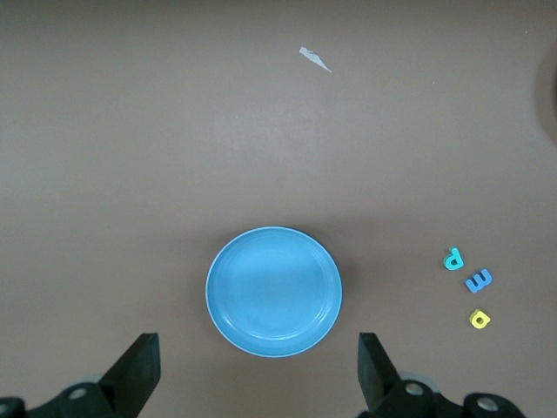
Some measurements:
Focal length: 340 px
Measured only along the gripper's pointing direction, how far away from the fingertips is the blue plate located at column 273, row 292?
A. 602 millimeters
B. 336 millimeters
B. 336 millimeters
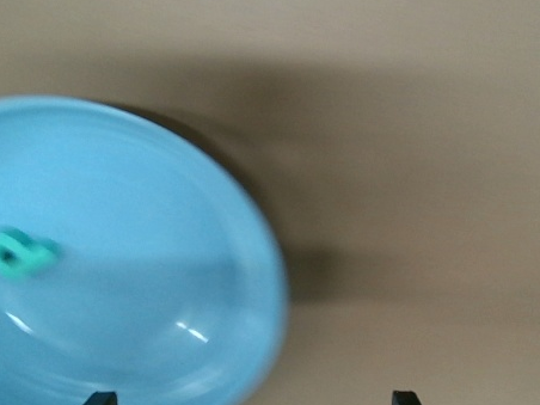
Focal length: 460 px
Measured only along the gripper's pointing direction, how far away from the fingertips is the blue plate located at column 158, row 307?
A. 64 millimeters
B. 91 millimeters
B. 91 millimeters
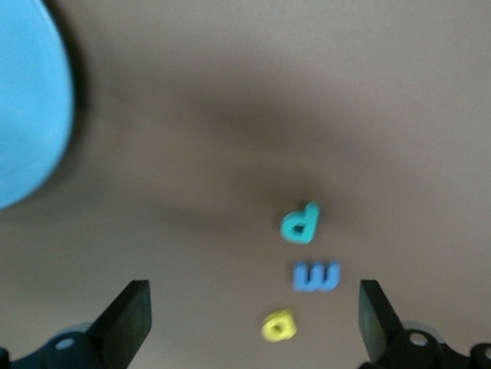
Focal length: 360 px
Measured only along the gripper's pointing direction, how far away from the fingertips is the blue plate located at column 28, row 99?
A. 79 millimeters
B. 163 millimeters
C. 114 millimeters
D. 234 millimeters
A. 79 millimeters
